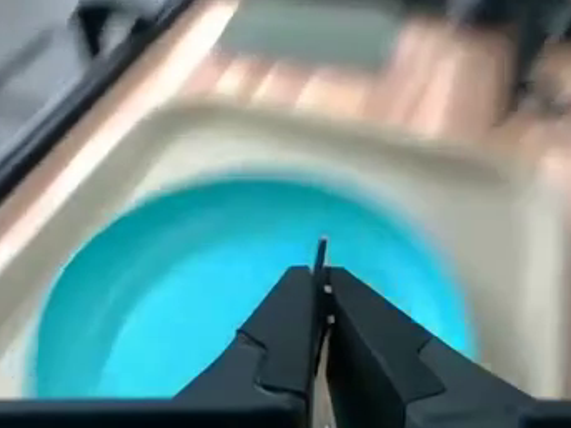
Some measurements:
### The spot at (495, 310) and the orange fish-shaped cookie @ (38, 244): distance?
I don't see an orange fish-shaped cookie.

### how far away is the spot at (99, 357) from the camera in this shot
The distance from the camera to the spot at (99, 357) is 33.0 cm.

